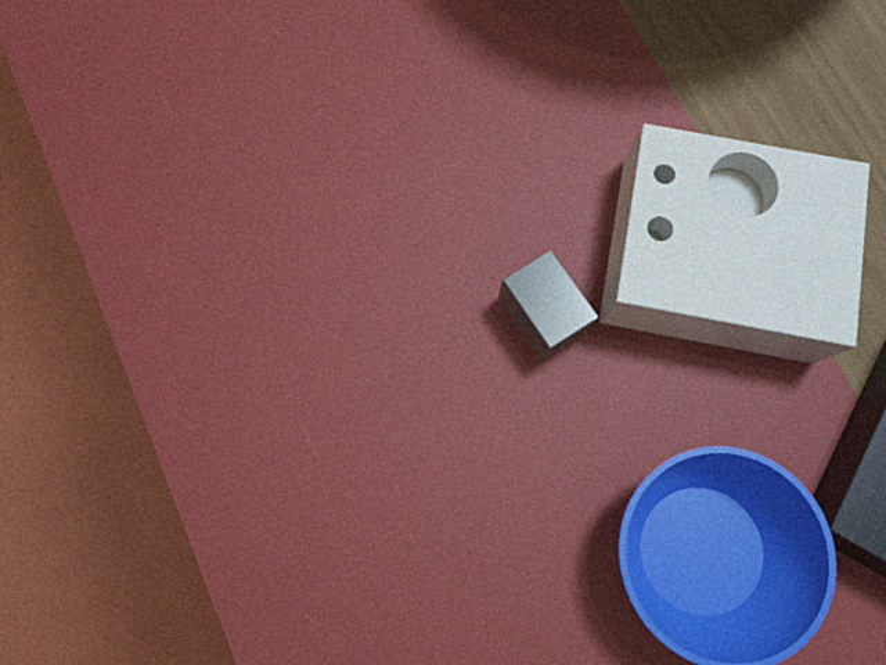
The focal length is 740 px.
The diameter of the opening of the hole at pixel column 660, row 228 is 0.5 inches.
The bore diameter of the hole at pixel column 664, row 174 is 0.4 inches.
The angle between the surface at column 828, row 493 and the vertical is 0°.
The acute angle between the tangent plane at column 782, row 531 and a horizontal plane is 60°.
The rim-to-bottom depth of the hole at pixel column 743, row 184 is 0.6 inches.
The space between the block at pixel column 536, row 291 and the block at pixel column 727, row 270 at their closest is 0.3 inches.
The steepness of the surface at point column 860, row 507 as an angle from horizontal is 0°.
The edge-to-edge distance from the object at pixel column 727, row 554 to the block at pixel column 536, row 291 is 2.5 inches.
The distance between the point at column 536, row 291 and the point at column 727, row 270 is 3.2 inches.
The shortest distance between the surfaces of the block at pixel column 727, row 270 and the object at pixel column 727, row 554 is 2.0 inches.
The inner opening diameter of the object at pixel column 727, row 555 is 3.1 inches.
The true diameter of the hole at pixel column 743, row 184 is 1.2 inches.
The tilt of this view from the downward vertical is 13°.
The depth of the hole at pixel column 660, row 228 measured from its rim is 0.6 inches.
